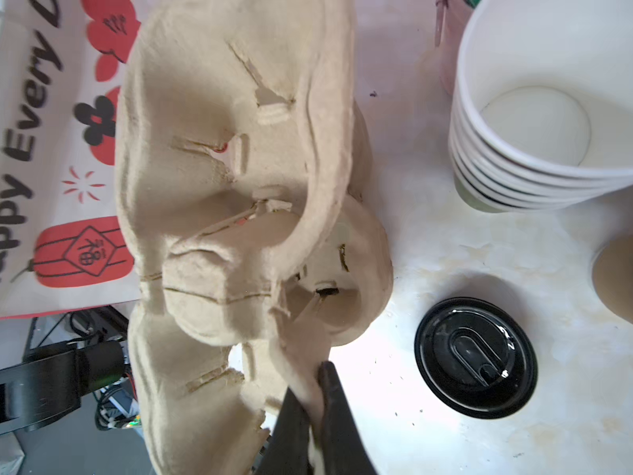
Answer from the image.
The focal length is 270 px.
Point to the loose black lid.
476,357
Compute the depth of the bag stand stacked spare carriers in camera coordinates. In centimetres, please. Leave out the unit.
Not found
